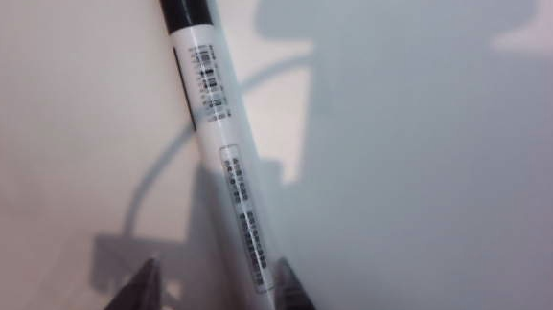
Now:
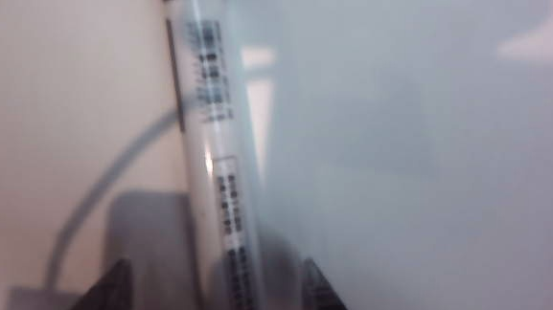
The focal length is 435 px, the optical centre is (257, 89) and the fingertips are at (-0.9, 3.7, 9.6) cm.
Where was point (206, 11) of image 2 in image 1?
[201, 39]
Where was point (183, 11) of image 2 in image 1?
[184, 40]
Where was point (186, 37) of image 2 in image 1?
[189, 59]
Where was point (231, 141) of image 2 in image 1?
[232, 133]
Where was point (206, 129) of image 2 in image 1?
[212, 126]
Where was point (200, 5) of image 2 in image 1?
[196, 34]
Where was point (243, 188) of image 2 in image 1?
[246, 168]
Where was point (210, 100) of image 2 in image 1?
[212, 104]
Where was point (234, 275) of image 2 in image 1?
[246, 232]
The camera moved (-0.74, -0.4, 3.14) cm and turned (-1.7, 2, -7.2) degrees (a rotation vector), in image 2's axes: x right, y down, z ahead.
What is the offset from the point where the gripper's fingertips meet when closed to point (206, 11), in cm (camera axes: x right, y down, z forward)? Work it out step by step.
In image 1: (201, 39)
Lens distortion: small
Corrected for the turn = (201, 39) rotated by (1.7, -2, 7.2) degrees = (193, 18)
Parallax in x = 193 − 206 = -13 px
Pixels from centre = 193 − 257 = -64 px
Depth = (focal length × move right − pixels from centre × move ahead) / parallax = (435 × (-0.74) − (-64) × 3.14) / (-13) = (-321.9 − (-200.96)) / (-13) = -120.94 / (-13) = 9.3 cm
Right of the camera = (x − centre x) × depth / focal length = (206 − 257) × 9.3 / 435 = -1.1 cm
Down from the camera = (y − centre y) × depth / focal length = (11 − 89) × 9.3 / 435 = -1.7 cm
From the fingertips = (right, down, depth) − fingertips = (-1.1, -1.7, 9.3) − (-0.9, 3.7, 9.6) = (-0.2, -5.4, -0.3) cm
Between the fingers? no
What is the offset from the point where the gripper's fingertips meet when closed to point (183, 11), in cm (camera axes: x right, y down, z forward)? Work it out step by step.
In image 1: (184, 40)
Lens distortion: small
Corrected for the turn = (184, 40) rotated by (1.7, -2, 7.2) degrees = (176, 17)
Parallax in x = 176 − 183 = -7 px, too small to triangulate
Estimated depth ≈ 9.9 cm
Right of the camera = (x − centre x) × depth / focal length = (183 − 257) × 9.9 / 435 = -1.7 cm
Down from the camera = (y − centre y) × depth / focal length = (11 − 89) × 9.9 / 435 = -1.8 cm
From the fingertips = (right, down, depth) − fingertips = (-1.7, -1.8, 9.9) − (-0.9, 3.7, 9.6) = (-0.8, -5.5, 0.3) cm
Between the fingers? no
